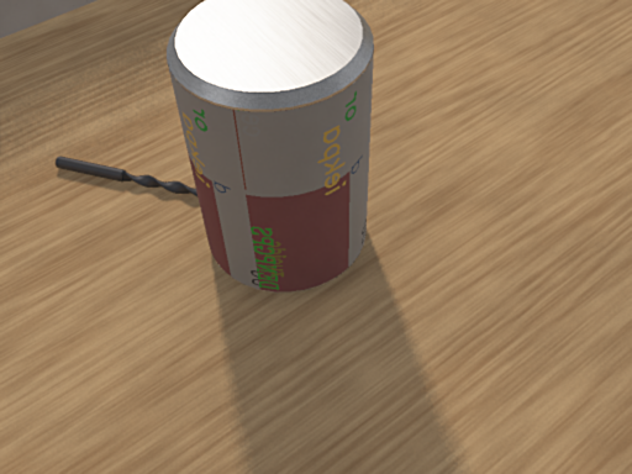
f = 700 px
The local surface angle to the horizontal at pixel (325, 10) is 0 degrees.
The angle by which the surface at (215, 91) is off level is 44 degrees.
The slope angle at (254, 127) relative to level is 90 degrees.
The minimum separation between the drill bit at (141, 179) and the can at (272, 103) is 0.8 cm.
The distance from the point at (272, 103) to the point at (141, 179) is 14.6 cm.
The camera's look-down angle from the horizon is 50 degrees.
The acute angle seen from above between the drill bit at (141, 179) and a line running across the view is 17 degrees.
